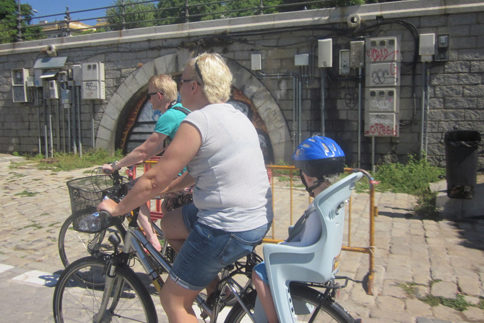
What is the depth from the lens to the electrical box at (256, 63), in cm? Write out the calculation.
Edges: (255, 53), (256, 70)
Physical size parallel to the image plane ≈ 40.1 cm
Size in the image = √((256 − 255)² + (70 − 53)²) = 17 px
Focal length ≈ 400 px
Distance from the camera = focal length × physical size ÷ size in the image = 400 × 40.1 ÷ 17 = 943.5 cm
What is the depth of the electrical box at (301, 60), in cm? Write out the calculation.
Edges: (294, 59), (308, 59)
Physical size parallel to the image plane ≈ 32.0 cm
Size in the image = 308 − 294 = 14 px
Distance from the camera = focal length × physical size ÷ size in the image = 400 × 32.0 ÷ 14 = 914.3 cm
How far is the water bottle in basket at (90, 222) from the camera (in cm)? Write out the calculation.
Edges: (78, 224), (101, 224)
Physical size parallel to the image plane ≈ 15.4 cm
Size in the image = 101 − 78 = 23 px
Distance from the camera = focal length × physical size ÷ size in the image = 400 × 15.4 ÷ 23 = 267.8 cm
